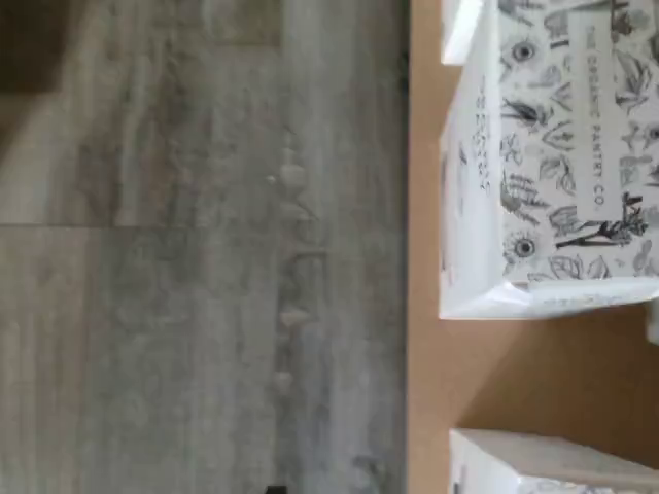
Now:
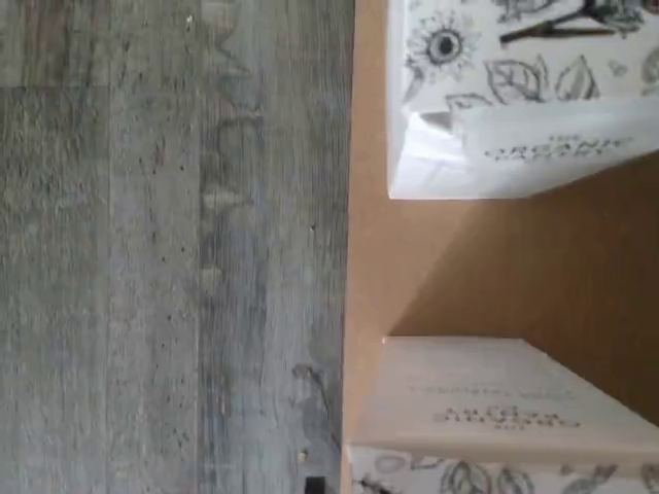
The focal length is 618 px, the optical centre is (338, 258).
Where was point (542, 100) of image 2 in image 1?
[580, 278]
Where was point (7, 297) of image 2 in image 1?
[115, 399]
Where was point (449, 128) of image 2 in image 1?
[527, 289]
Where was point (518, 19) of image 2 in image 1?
[565, 235]
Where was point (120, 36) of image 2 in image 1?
[217, 191]
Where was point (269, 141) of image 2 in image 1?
[333, 270]
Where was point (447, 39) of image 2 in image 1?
[526, 244]
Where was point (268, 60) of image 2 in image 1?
[332, 209]
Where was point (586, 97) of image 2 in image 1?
[604, 277]
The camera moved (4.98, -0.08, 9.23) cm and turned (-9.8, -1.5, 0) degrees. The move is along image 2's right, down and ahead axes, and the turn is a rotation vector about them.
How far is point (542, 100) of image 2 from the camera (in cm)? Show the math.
In image 1: (580, 278)
Lens distortion: small
Corrected for the turn = (580, 278) rotated by (9.8, 1.5, 0) degrees = (601, 171)
Shift in y = 171 - 100 = 71 px
Pixels from centre = 171 - 258 = -87 px
Depth = (focal length * move down - pixels from centre * move ahead) / shift = (618 * (-0.08) - (-87) * 9.23) / 71 = (-49.44 - (-803.01)) / 71 = 753.57 / 71 = 10.6 cm
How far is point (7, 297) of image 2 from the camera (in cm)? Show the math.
In image 1: (115, 399)
Lens distortion: small
Corrected for the turn = (115, 399) rotated by (9.8, 1.5, 0) degrees = (138, 290)
Shift in x = 138 - 7 = 131 px
Pixels from centre = 138 - 338 = -200 px
Depth = (focal length * move right - pixels from centre * move ahead) / shift = (618 * 4.98 - (-200) * 9.23) / 131 = (3077.64 - (-1846)) / 131 = 4923.64 / 131 = 37.6 cm
